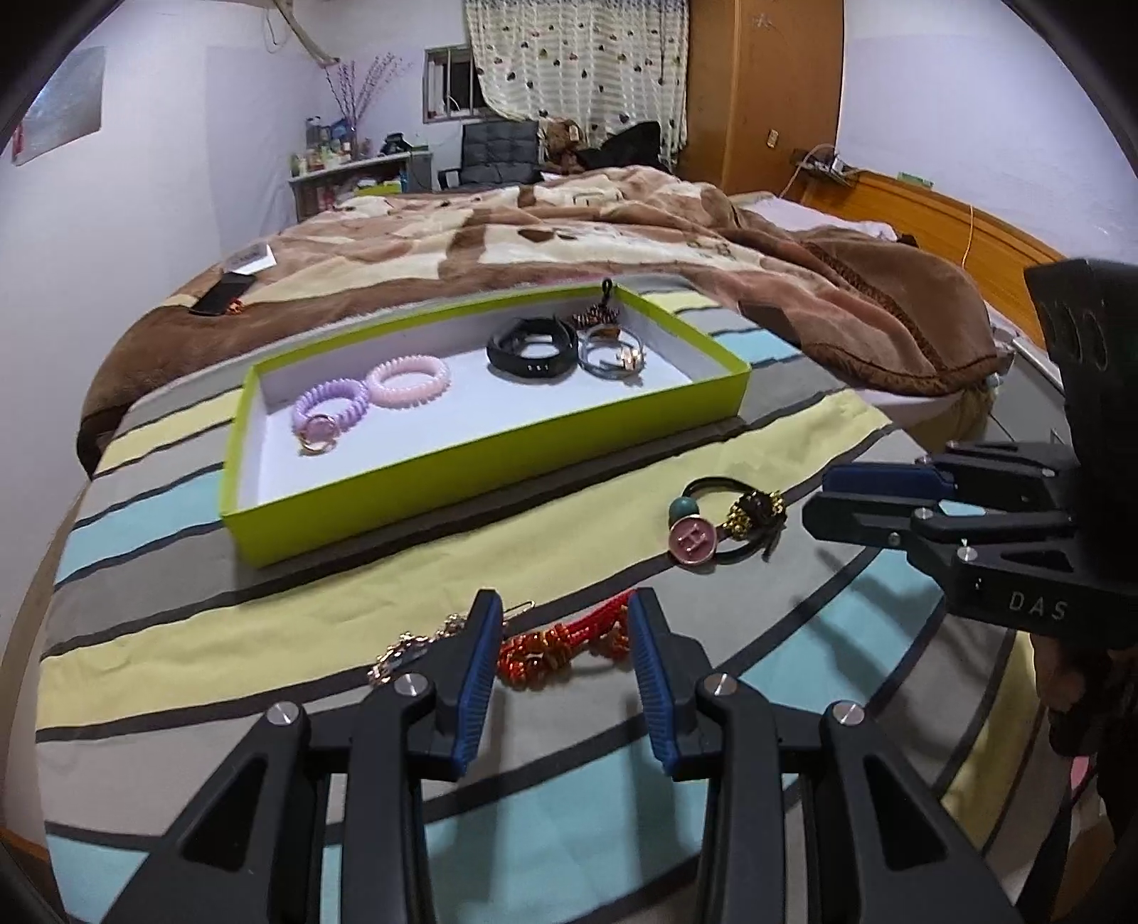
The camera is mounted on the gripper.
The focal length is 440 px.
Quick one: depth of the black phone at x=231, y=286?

About 0.585 metres

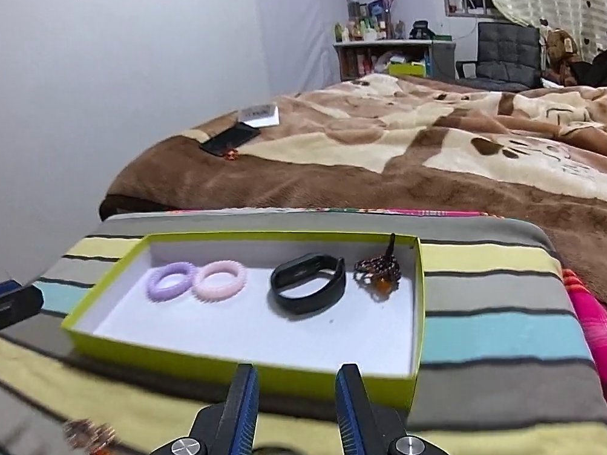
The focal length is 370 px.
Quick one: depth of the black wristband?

About 0.315 metres

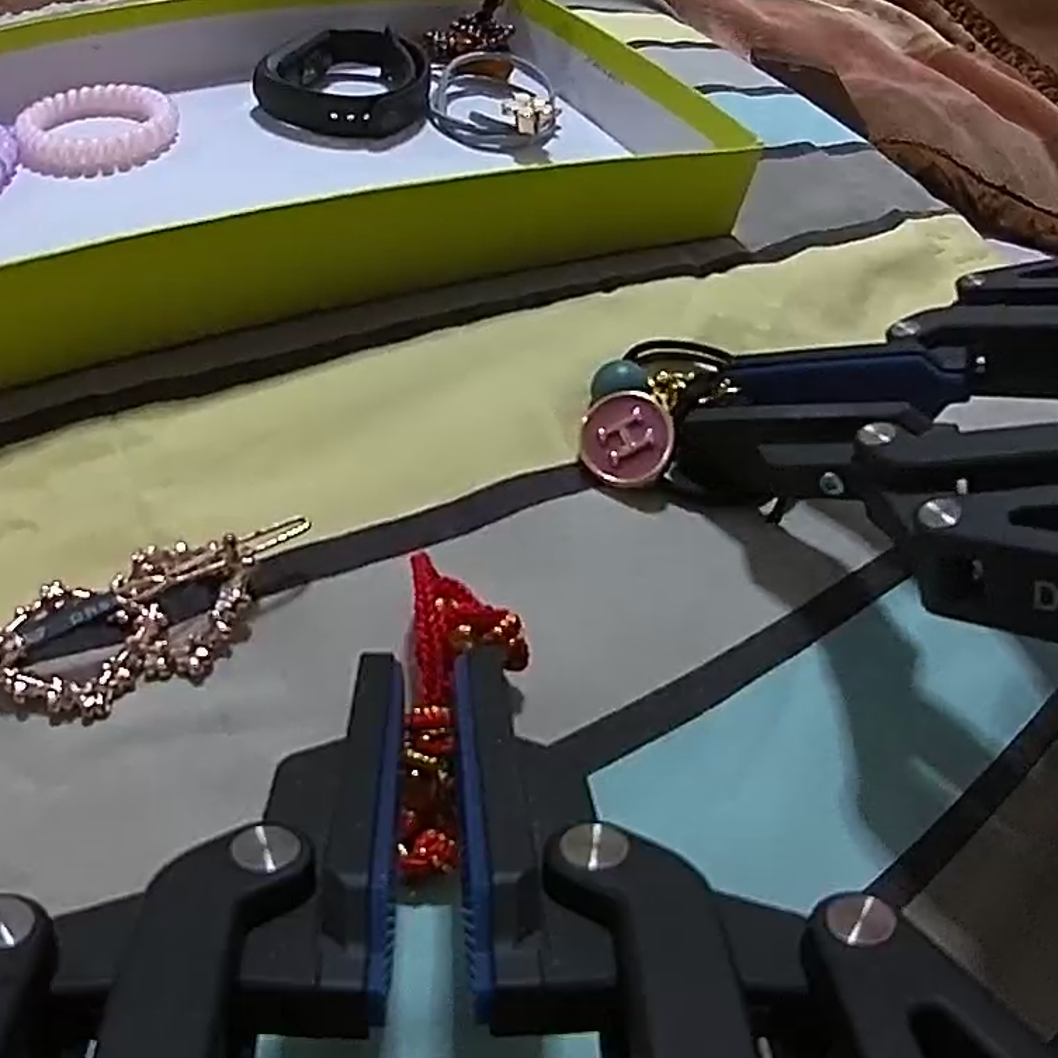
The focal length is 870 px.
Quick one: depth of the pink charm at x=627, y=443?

About 0.174 metres

